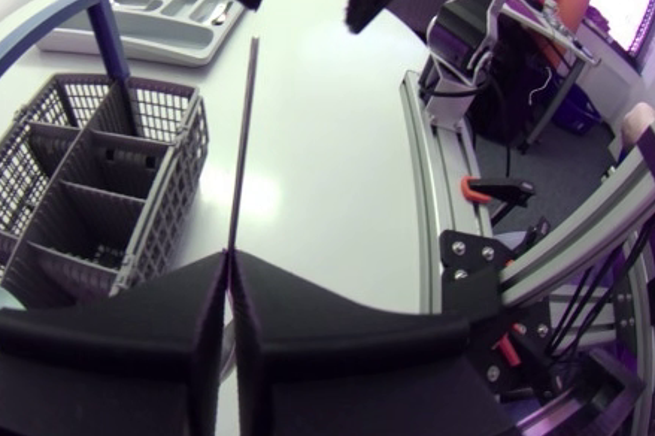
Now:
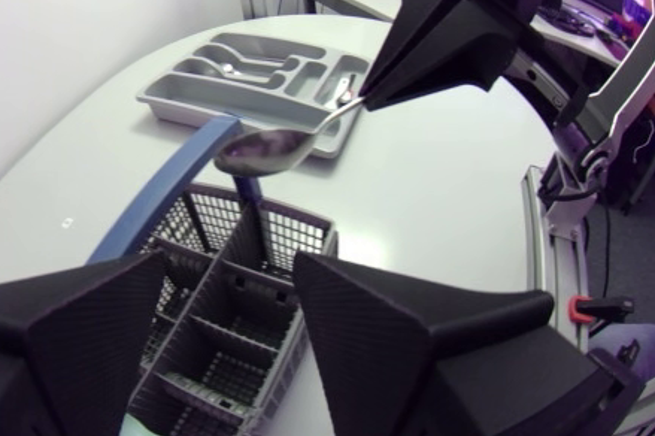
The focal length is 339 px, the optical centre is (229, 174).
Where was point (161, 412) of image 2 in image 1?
[45, 301]
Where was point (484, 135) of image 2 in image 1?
[360, 50]
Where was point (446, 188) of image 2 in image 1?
[321, 90]
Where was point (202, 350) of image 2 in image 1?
[78, 230]
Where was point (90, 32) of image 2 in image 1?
out of view
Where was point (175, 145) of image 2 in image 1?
[55, 69]
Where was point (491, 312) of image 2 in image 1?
on the gripper
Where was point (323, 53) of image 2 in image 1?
out of view
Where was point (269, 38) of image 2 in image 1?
out of view
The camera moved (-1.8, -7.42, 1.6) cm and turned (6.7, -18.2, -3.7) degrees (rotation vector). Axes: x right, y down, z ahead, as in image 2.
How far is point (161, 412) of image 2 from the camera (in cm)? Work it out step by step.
Match in image 1: (45, 301)
Lens distortion: too large to triangulate
Depth: about 21.4 cm
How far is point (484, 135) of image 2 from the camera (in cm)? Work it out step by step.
Match in image 1: (360, 50)
Lens distortion: too large to triangulate
Depth: about 43.7 cm
